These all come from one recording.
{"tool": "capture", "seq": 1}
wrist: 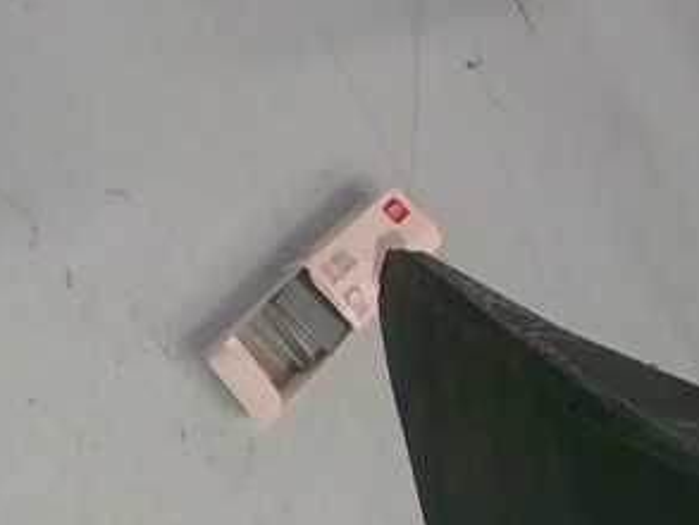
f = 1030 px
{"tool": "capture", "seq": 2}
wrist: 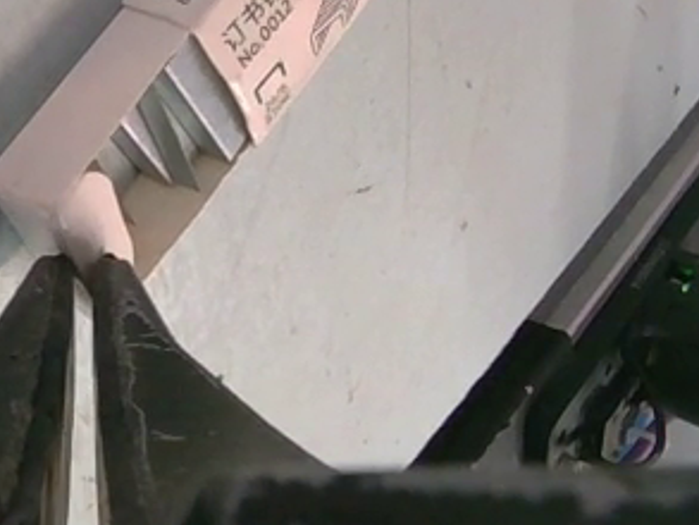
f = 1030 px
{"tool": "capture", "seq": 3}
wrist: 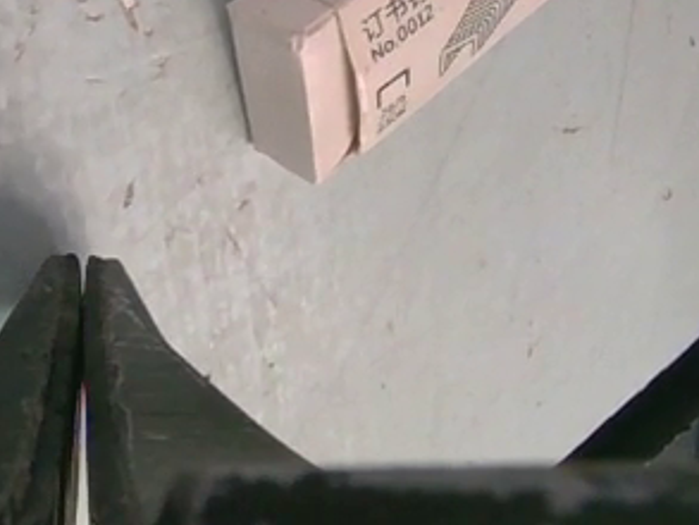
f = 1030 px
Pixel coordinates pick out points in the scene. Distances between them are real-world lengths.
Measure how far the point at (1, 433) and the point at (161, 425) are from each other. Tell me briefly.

It's about 1.3 cm.

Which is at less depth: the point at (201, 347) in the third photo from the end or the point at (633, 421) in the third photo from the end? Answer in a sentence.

The point at (633, 421) in the third photo from the end is nearer the lens.

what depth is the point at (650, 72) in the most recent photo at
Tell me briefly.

It's roughly 25.9 cm from the lens.

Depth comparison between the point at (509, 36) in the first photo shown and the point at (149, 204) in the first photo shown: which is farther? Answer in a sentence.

The point at (509, 36) in the first photo shown lies farther out.

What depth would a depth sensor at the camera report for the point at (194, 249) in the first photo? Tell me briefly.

Its depth is about 36.2 cm.

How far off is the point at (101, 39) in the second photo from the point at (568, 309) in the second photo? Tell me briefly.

My estimate is 29.2 cm.

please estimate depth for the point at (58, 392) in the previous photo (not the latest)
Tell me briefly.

It's about 9.7 cm away.

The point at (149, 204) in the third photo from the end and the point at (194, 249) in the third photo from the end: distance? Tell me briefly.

Estimated: 2.3 cm.

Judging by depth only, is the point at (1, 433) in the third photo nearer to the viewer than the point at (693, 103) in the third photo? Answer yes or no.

yes

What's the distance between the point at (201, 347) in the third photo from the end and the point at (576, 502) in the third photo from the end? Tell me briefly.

Around 26.3 cm, point to point.

